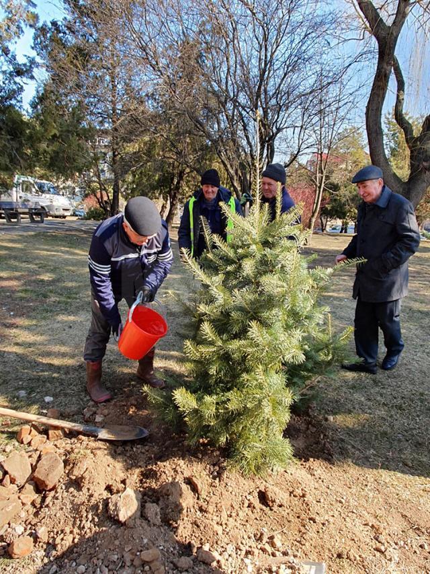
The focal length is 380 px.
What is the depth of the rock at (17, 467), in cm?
215.0
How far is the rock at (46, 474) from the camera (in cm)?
209.2
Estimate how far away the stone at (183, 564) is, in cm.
165.8
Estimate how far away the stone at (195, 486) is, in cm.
198.8
